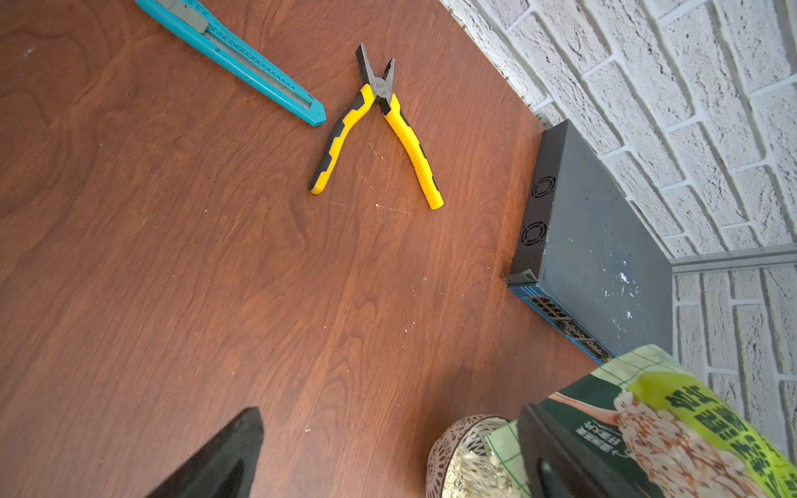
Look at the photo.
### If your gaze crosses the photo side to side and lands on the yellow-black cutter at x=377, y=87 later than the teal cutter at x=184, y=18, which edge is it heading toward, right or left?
right

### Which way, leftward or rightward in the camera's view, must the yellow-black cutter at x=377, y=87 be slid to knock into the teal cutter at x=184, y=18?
leftward

